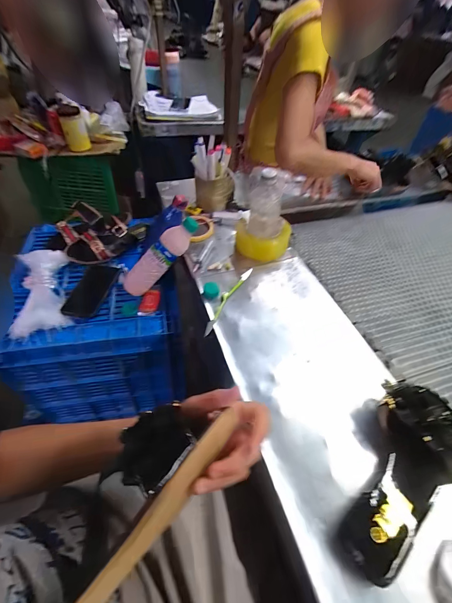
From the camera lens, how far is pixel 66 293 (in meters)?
0.687

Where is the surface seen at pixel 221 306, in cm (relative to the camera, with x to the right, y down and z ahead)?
(-0.8, 0.9, 53.9)

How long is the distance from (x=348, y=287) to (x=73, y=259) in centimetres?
67.6

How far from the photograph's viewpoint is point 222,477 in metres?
0.279

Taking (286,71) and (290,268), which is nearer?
(290,268)

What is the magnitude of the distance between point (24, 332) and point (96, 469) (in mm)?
367

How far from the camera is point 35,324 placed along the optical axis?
58.5cm

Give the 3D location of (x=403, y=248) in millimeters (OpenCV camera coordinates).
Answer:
(458, -136, 732)

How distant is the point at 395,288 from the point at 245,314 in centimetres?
36.5

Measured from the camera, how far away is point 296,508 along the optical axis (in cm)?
34.0

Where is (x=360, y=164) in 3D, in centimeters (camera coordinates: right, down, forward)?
(37.8, -38.7, 79.9)

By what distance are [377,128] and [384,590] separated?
179.8 centimetres

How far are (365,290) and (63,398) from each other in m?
0.788

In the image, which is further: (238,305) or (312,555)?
(238,305)

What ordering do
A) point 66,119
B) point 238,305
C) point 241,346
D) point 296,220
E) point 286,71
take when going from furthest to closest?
point 66,119 → point 296,220 → point 286,71 → point 238,305 → point 241,346

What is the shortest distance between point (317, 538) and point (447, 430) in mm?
204

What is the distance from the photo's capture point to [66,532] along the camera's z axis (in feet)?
1.045

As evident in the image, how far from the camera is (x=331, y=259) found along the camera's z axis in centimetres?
69.9

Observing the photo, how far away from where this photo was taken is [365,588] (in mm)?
289

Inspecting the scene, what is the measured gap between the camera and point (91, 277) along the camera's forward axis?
0.715m

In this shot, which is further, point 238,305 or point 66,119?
point 66,119

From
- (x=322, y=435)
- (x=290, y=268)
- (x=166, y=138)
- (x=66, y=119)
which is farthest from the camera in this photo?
(x=166, y=138)

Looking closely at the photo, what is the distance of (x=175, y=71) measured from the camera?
1.361m
